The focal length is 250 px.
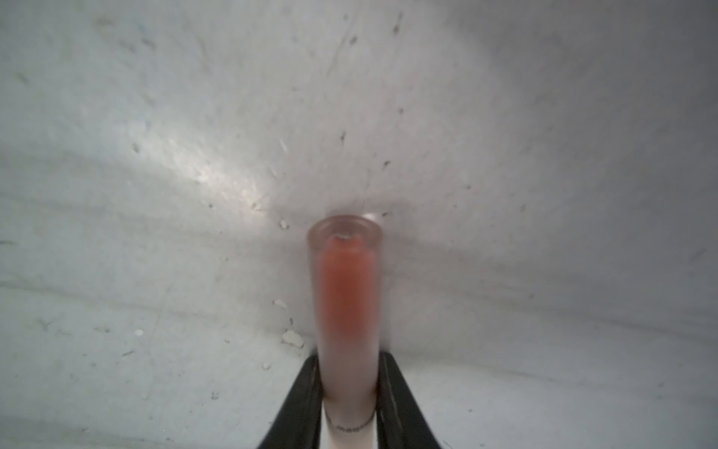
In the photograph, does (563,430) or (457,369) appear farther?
(563,430)

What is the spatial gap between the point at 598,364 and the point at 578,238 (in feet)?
0.204

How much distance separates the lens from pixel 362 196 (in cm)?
6.5

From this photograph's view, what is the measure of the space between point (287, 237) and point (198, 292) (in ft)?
0.112

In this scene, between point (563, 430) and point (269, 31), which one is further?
point (563, 430)

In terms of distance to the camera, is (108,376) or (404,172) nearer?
(404,172)

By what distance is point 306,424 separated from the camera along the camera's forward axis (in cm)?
6.3

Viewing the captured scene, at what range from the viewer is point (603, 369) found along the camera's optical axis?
0.099 metres

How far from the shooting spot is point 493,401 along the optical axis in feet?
0.353

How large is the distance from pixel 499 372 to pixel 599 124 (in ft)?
0.283

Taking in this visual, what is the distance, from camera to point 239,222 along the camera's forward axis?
0.221 ft

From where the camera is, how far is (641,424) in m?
0.118

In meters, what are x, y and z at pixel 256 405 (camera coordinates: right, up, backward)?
(-0.039, -0.070, -0.105)

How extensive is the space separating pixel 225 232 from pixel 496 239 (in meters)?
0.076

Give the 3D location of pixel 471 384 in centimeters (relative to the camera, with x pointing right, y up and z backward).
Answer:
(5.0, -6.1, -10.2)

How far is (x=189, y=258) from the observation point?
0.072 meters

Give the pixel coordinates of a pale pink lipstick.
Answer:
[344, 292]

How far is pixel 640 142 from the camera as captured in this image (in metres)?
0.061
